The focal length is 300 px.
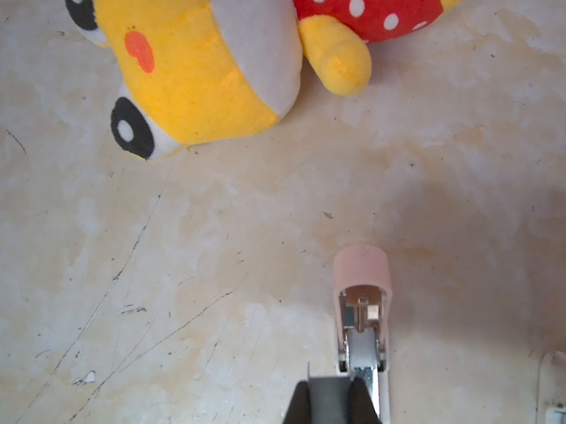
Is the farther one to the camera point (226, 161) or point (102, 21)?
point (226, 161)

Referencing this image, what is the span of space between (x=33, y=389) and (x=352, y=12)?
0.273 metres

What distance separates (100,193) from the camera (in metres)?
0.217

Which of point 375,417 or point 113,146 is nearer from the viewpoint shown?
point 375,417

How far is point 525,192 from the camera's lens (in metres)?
0.157

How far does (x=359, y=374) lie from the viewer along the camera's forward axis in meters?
0.146

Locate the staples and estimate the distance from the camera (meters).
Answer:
[329, 416], 0.085 meters

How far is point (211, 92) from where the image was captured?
143 mm

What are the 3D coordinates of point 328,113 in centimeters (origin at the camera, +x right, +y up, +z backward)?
(3.0, 5.8, -19.1)

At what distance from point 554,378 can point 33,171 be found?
33.3cm

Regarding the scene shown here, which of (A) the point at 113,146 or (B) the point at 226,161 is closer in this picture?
(B) the point at 226,161

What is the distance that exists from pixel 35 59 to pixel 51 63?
0.013m

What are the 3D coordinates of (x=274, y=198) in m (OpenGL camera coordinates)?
(-0.004, 0.007, -0.190)

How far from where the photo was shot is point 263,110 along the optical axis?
0.507ft

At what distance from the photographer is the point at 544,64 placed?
0.547 feet

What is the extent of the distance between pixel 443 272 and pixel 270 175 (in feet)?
0.382

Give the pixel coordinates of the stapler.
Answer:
[361,320]

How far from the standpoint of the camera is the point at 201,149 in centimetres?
20.6

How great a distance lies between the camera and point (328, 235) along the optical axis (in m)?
0.179
